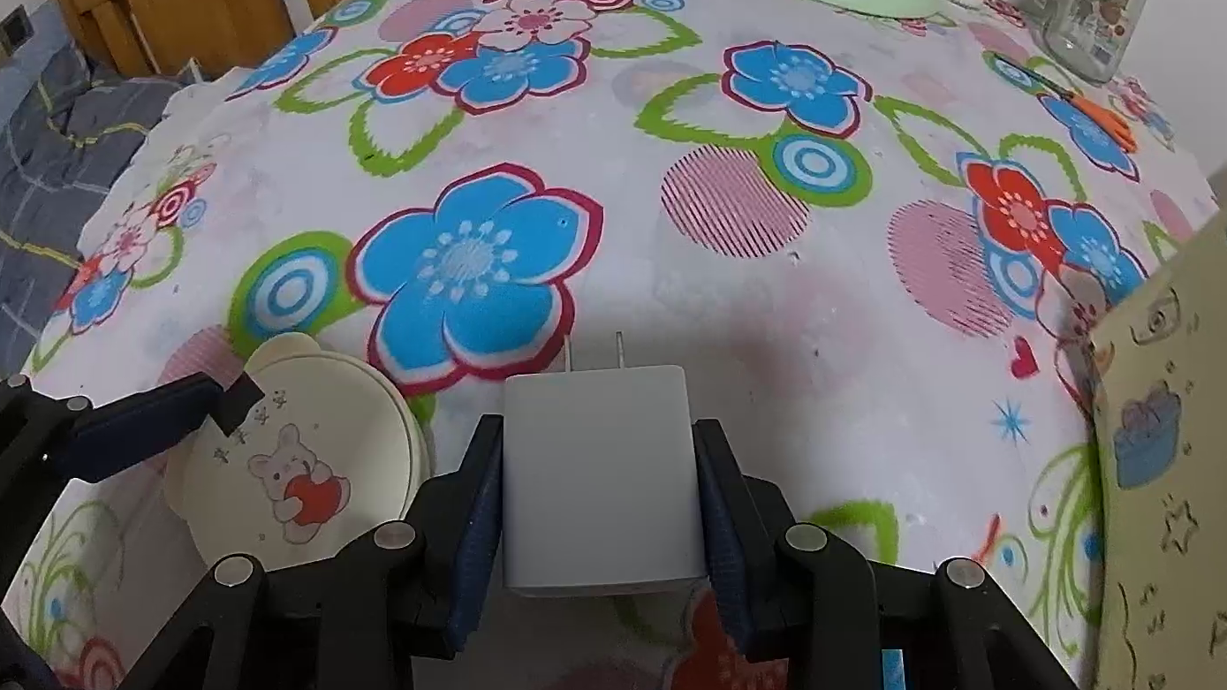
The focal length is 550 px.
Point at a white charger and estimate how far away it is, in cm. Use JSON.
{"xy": [600, 479], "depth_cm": 9.9}
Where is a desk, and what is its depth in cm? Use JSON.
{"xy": [693, 240], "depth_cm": 17.5}
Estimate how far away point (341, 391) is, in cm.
13.4
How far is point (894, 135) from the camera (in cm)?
21.1
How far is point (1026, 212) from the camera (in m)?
0.185
